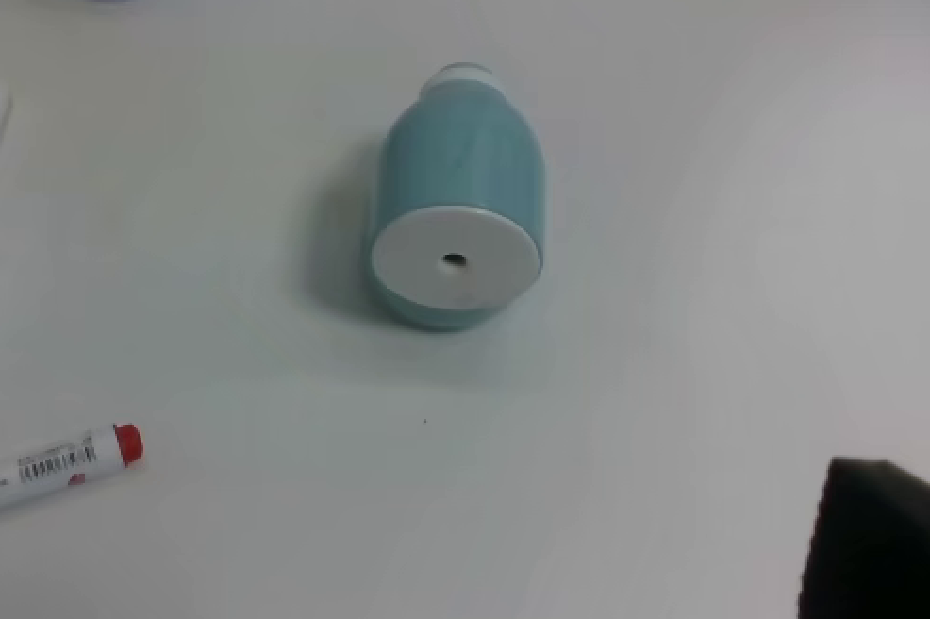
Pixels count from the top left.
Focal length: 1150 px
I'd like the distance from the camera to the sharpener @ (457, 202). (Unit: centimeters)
37.1 centimeters
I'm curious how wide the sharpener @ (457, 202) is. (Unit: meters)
0.058 meters
